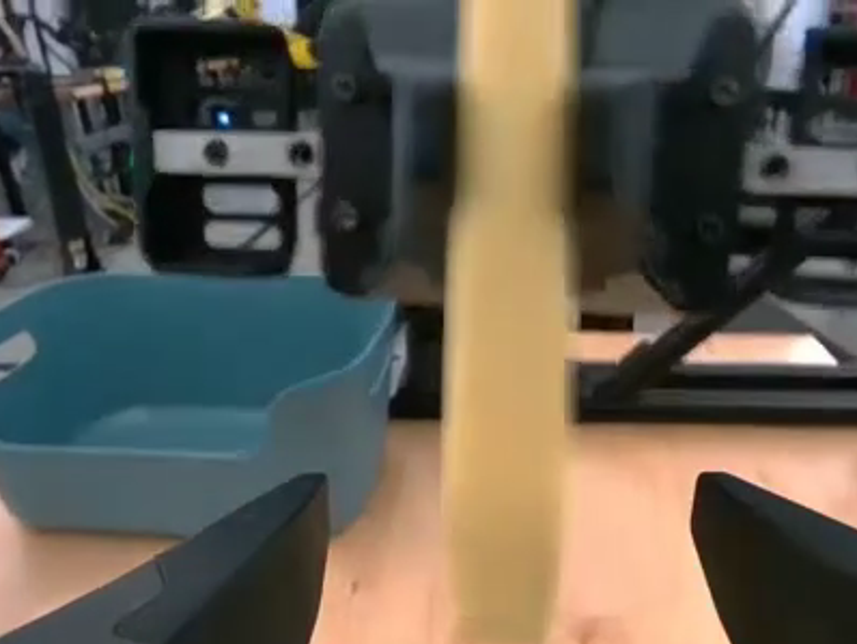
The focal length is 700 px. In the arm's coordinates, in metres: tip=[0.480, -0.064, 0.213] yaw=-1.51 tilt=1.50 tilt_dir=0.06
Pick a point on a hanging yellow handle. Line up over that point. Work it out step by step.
Hanging yellow handle: pixel (504, 431)
Where the gripper would land: (513, 516)
Offset right in the picture ≈ -0.002 m
Offset up in the picture ≈ -0.003 m
Picture right, in the arm's axes = (cos(yaw), sin(yaw)) = (cos(-1.51), sin(-1.51)) = (0.061, -0.998)
Picture up, in the arm's axes = (-sin(yaw), cos(yaw)) = (0.998, 0.061)
Move = offset right * picture right + offset up * picture up = -0.002 * (0.061, -0.998) + (-0.003) * (0.998, 0.061) = (-0.003, 0.002) m
New position = tip + move = (0.480, -0.064) + (-0.003, 0.002) = (0.477, -0.062) m
Distance to move = sqrt((-0.003)^2 + 0.002^2) = 0.004 m
Lined up before moving (within 0.02 m)? 0.004 < 0.02, so yes
